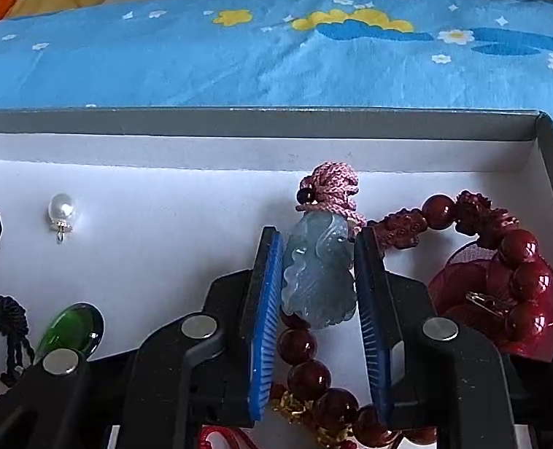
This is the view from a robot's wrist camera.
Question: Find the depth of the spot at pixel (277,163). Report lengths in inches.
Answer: approximately 6.7 in

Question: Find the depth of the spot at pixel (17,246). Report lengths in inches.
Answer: approximately 6.7 in

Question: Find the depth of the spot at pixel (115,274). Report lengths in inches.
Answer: approximately 6.2 in

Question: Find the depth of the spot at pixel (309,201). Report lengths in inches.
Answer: approximately 5.6 in

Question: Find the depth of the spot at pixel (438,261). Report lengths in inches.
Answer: approximately 5.7 in

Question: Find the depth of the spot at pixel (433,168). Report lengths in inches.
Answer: approximately 6.4 in

